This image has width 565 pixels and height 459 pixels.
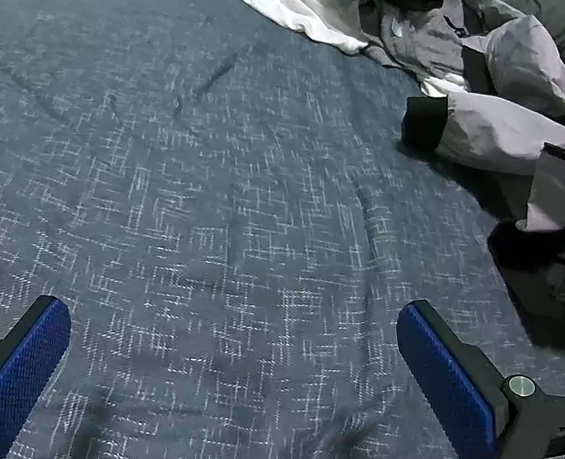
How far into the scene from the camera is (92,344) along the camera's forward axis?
0.167 m

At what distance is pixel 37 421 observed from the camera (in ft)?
0.435

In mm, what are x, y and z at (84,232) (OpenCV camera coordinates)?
(-109, 4, 201)

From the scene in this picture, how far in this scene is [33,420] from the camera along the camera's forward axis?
0.132m

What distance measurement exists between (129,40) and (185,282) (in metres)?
0.281

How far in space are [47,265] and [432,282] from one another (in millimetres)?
238

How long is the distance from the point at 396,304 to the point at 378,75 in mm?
340

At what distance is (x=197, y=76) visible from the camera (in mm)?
335

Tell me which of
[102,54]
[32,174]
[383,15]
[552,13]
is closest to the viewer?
[32,174]

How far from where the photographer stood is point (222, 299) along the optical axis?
207 mm

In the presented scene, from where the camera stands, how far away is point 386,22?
0.498m

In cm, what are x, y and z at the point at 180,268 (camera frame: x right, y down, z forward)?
(-5.5, 2.2, 21.0)

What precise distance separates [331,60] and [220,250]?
0.334 metres

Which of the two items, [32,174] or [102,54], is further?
[102,54]

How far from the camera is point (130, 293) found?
0.191 m

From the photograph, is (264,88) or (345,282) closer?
(345,282)

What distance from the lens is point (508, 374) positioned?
226 mm

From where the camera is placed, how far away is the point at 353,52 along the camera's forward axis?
19.38 inches

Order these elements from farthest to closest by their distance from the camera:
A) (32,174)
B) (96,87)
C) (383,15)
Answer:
(383,15), (96,87), (32,174)

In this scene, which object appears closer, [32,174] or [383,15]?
[32,174]

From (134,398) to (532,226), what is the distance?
289mm

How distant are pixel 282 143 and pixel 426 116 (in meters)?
0.141

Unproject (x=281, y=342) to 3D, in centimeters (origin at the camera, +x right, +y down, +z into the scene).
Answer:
(0.0, 6.0, 20.3)
